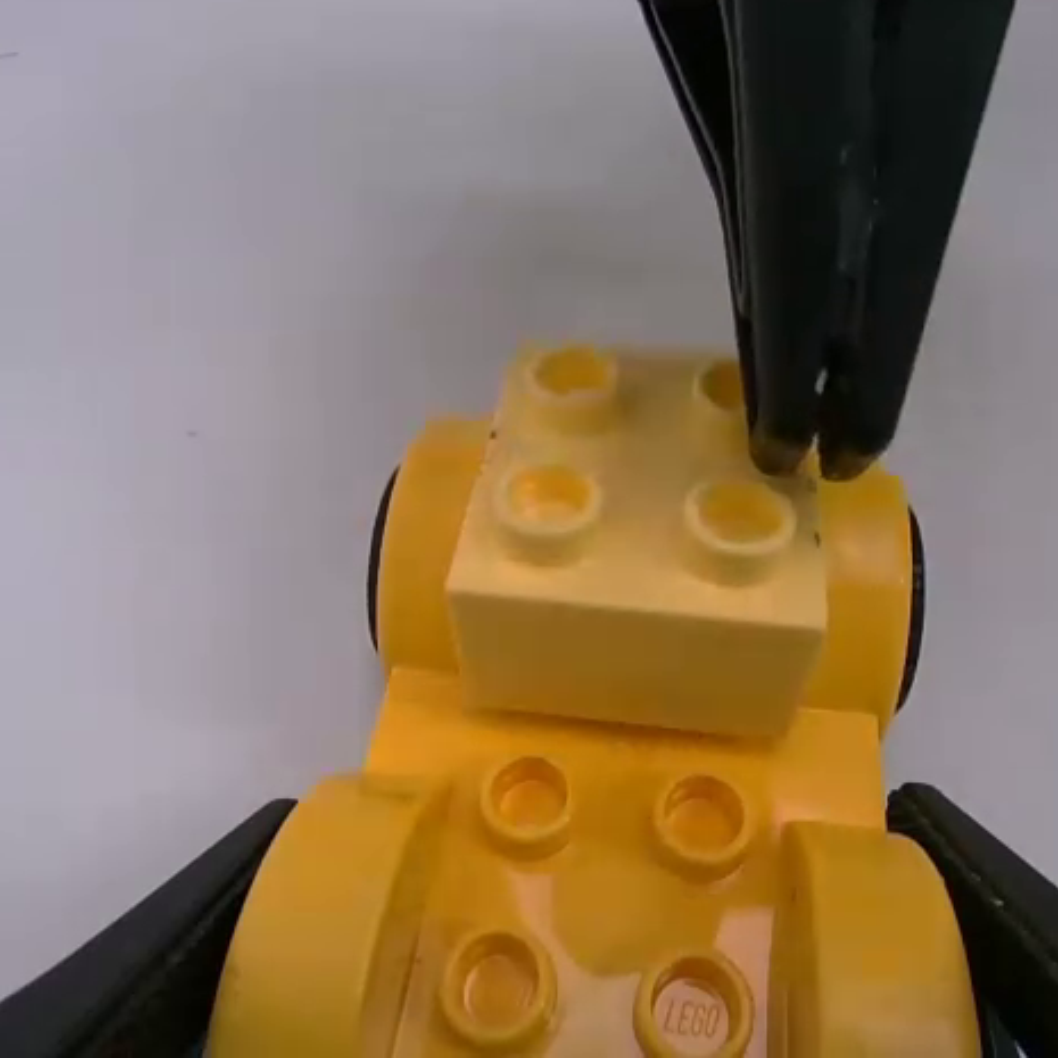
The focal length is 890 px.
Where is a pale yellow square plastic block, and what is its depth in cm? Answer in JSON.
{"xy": [629, 663], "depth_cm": 8.1}
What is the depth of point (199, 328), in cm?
16.0
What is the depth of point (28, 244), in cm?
17.6
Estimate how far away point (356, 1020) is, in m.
0.064
